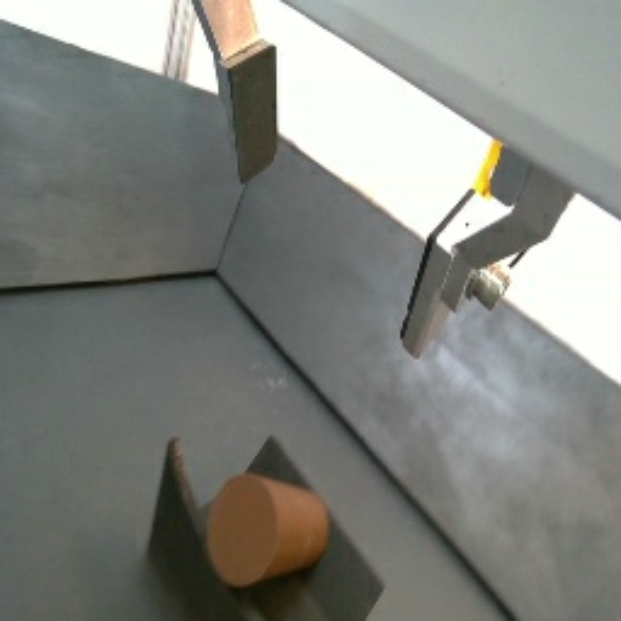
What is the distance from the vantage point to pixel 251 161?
142mm

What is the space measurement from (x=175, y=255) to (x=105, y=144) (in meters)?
0.127

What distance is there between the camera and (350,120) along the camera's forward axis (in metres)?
0.662

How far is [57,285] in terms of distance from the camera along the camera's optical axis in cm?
40.4

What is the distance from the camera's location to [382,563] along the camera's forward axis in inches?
12.47

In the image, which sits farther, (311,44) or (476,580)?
(311,44)

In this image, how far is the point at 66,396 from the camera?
312 mm

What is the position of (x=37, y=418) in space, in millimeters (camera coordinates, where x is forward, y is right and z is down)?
(289, -204, 61)

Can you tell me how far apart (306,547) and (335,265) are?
31.2cm

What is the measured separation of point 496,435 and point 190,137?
0.475 m

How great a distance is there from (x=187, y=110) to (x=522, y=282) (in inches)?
19.44

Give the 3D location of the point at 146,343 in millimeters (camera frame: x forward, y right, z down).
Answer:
(397, -164, 24)

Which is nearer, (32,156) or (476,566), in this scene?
(476,566)

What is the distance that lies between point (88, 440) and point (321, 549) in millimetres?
188

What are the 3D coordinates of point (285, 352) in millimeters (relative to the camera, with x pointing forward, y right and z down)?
(471, -22, 37)

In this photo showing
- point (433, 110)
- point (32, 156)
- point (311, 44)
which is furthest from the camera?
point (311, 44)

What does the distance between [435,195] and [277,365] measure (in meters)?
0.316

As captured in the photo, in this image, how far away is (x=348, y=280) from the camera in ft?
1.600

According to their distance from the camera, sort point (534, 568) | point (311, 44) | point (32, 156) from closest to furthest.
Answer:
point (534, 568) < point (32, 156) < point (311, 44)

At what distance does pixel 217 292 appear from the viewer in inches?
20.61

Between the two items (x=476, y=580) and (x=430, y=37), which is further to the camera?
(x=476, y=580)

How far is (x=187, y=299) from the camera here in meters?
0.483

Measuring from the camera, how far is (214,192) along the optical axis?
55.6 centimetres
